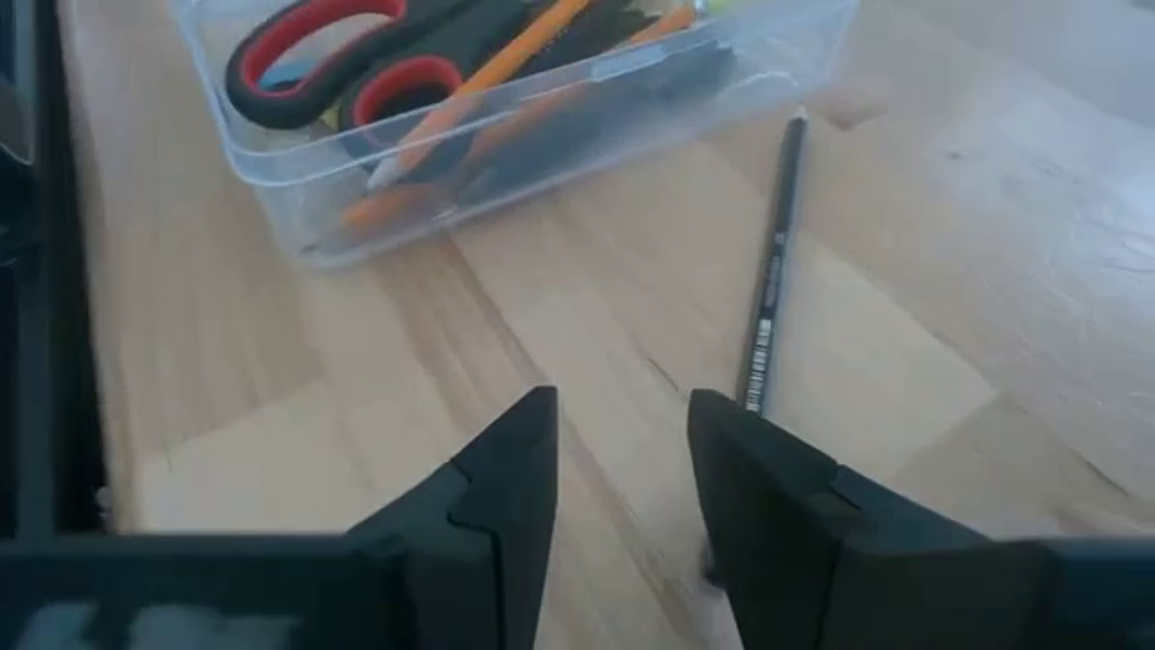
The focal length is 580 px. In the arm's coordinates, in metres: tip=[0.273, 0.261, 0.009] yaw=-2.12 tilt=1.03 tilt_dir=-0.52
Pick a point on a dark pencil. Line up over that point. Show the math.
Dark pencil: at (760, 336)
Spot straight below the gripper: (630, 475)
Error right in the image ~ 0.035 m
Error up in the image ~ 0.037 m
Image right, in the arm's axes = (cos(yaw), sin(yaw)) = (cos(-2.12), sin(-2.12)) = (-0.522, -0.853)
Image up, in the arm's axes = (-sin(yaw), cos(yaw)) = (0.853, -0.522)
Move = error right * image right + error up * image up = 0.035 * (-0.522, -0.853) + 0.037 * (0.853, -0.522) = (0.013, -0.049) m
Goal = tip + move = (0.273, 0.261) + (0.013, -0.049) = (0.286, 0.212) m
Distance to move = sqrt(0.013**2 + (-0.049)**2) = 0.051 m
Lined up to begin with (within 0.02 m)? 0.051 >= 0.02, so no
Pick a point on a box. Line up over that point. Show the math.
Box: at (632, 100)
Spot straight below the gripper: (630, 475)
Error right in the image ~ 0.006 m
Error up in the image ~ 0.126 m
Image right, in the arm's axes = (cos(yaw), sin(yaw)) = (cos(-2.12), sin(-2.12)) = (-0.522, -0.853)
Image up, in the arm's axes = (-sin(yaw), cos(yaw)) = (0.853, -0.522)
Move = error right * image right + error up * image up = 0.006 * (-0.522, -0.853) + 0.126 * (0.853, -0.522) = (0.104, -0.071) m
Goal = tip + move = (0.273, 0.261) + (0.104, -0.071) = (0.377, 0.190) m
Distance to move = sqrt(0.104**2 + (-0.071)**2) = 0.126 m
Lined up to begin with (within 0.02 m)? 0.126 >= 0.02, so no
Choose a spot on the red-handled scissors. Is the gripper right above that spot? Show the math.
Red-handled scissors: at (399, 69)
Spot straight below the gripper: (630, 475)
Error right in the image ~ -0.068 m
Error up in the image ~ 0.125 m
Image right, in the arm's axes = (cos(yaw), sin(yaw)) = (cos(-2.12), sin(-2.12)) = (-0.522, -0.853)
Image up, in the arm's axes = (-sin(yaw), cos(yaw)) = (0.853, -0.522)
Move = error right * image right + error up * image up = -0.068 * (-0.522, -0.853) + 0.125 * (0.853, -0.522) = (0.142, -0.007) m
Goal = tip + move = (0.273, 0.261) + (0.142, -0.007) = (0.415, 0.254) m
Distance to move = sqrt(0.142**2 + (-0.007)**2) = 0.142 m
Lined up (within 0.02 m)? 0.142 >= 0.02, so no
